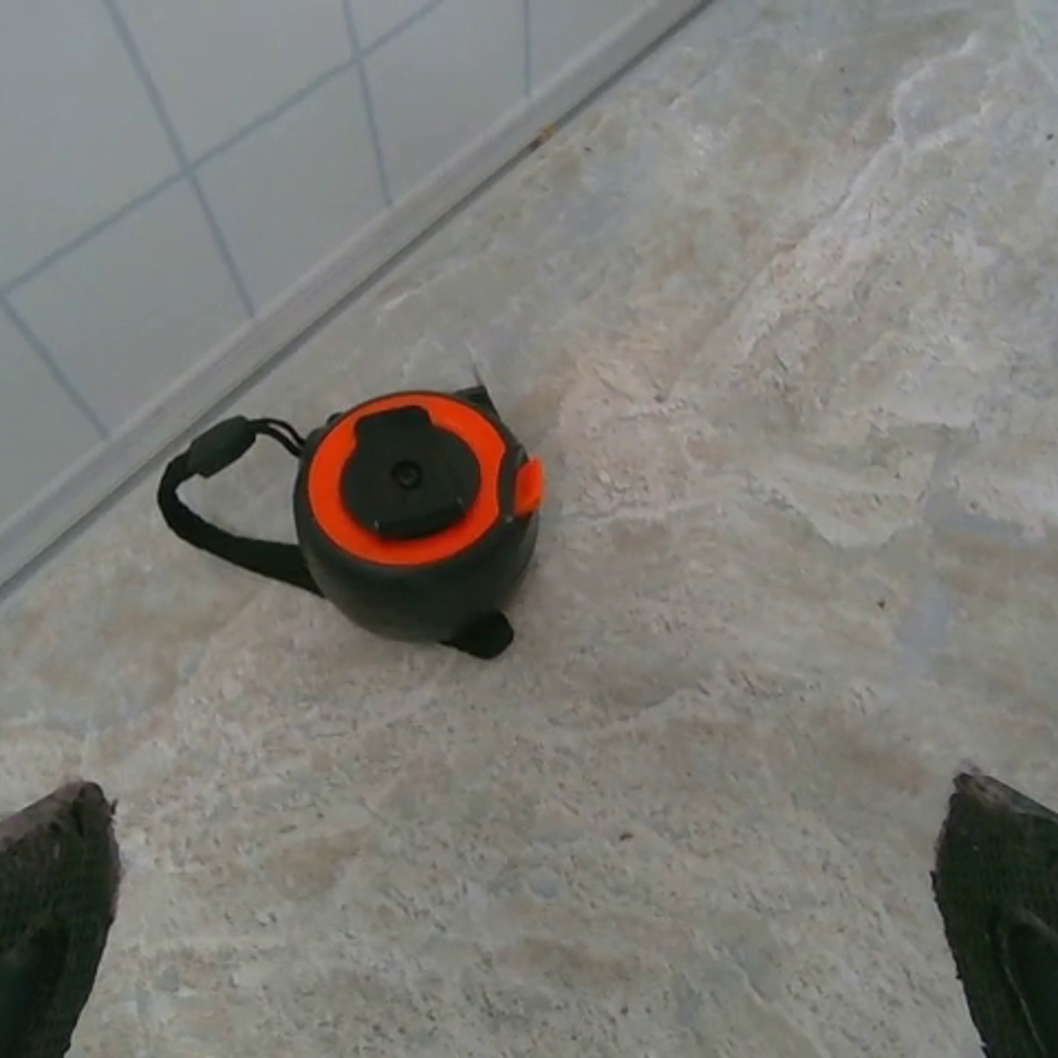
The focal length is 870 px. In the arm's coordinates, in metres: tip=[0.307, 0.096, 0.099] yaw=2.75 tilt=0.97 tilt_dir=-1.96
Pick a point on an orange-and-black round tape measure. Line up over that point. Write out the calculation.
Orange-and-black round tape measure: at (419, 512)
Where the gripper would land: (530, 904)
Gap right in the picture ~ -0.022 m
Gap up in the picture ~ 0.074 m
Picture right, in the arm's axes = (cos(yaw), sin(yaw)) = (cos(2.75), sin(2.75)) = (-0.924, 0.382)
Picture up, in the arm's axes = (-sin(yaw), cos(yaw)) = (-0.382, -0.924)
Move = gap right * picture right + gap up * picture up = -0.022 * (-0.924, 0.382) + 0.074 * (-0.382, -0.924) = (-0.008, -0.077) m
New position = tip + move = (0.307, 0.096) + (-0.008, -0.077) = (0.299, 0.019) m
Distance to move = sqrt((-0.008)**2 + (-0.077)**2) = 0.077 m
Lined up before moving (within 0.02 m)? 0.077 >= 0.02, so no
